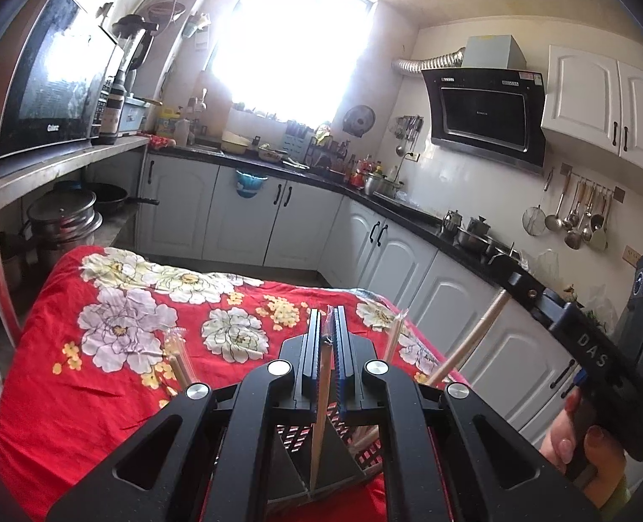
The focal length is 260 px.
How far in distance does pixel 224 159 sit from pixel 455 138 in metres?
1.486

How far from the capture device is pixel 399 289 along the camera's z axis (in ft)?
4.108

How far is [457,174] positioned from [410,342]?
58.24 inches

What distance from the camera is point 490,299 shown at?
0.837 m

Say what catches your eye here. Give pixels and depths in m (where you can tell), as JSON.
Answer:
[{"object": "red floral cloth", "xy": [112, 368], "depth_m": 0.234}, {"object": "black perforated utensil holder", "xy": [294, 439]}, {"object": "wooden handle", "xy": [471, 338]}, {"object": "wooden chopstick", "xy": [321, 410]}]

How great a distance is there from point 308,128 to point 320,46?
802 millimetres

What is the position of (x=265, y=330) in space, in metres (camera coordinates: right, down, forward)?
(-0.094, 0.117, 0.419)

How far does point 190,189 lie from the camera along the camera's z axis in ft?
4.163

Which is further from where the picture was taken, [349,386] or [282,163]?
[282,163]

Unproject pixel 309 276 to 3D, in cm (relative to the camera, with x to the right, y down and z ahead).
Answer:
(-8.3, 11.3, 187.0)

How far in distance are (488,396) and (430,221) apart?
1012 millimetres

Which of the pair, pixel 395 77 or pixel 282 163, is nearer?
pixel 282 163

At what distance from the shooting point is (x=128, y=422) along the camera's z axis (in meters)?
0.187

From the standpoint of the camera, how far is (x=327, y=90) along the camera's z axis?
1.853 meters

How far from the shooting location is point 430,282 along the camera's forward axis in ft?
3.606

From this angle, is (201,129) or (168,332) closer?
(168,332)

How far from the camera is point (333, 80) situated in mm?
1832

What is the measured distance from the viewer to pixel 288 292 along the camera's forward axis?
0.557 m
